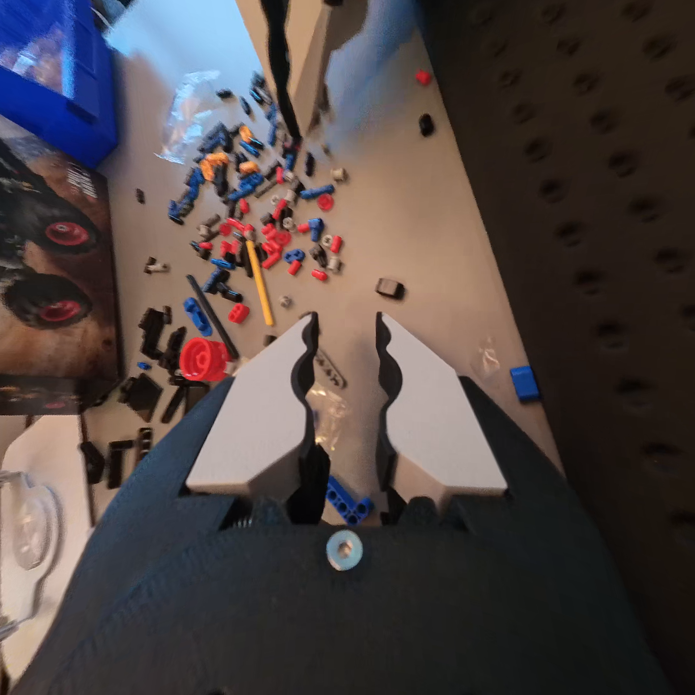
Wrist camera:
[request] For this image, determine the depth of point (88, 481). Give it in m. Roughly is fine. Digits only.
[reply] 0.27
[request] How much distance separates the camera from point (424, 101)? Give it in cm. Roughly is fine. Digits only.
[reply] 18
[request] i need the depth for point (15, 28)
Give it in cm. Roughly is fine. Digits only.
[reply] 36
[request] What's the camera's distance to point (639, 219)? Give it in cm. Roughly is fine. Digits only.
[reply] 11
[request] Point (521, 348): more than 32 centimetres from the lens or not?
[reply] No
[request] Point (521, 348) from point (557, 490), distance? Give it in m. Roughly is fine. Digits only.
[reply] 0.09
